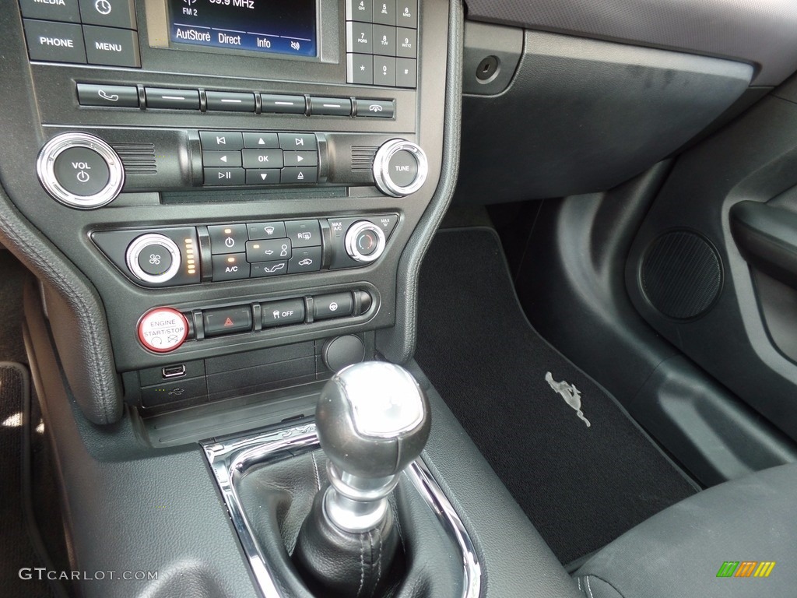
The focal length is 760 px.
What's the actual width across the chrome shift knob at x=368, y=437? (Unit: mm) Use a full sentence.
The physical width of the chrome shift knob at x=368, y=437 comes out to 58 millimetres.
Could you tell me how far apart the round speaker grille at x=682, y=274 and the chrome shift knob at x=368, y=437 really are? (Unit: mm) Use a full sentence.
A straight line from the round speaker grille at x=682, y=274 to the chrome shift knob at x=368, y=437 would be 686 millimetres long.
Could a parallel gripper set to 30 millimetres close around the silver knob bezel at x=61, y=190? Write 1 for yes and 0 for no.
0
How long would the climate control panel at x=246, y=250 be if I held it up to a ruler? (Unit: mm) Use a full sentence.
The overall length of the climate control panel at x=246, y=250 works out to 192 millimetres.
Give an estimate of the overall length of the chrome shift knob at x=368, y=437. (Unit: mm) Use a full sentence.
The true length of the chrome shift knob at x=368, y=437, not its pixel size, is 92 millimetres.
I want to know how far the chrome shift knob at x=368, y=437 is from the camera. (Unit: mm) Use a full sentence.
As far as I can tell, the chrome shift knob at x=368, y=437 is 403 millimetres from the camera.
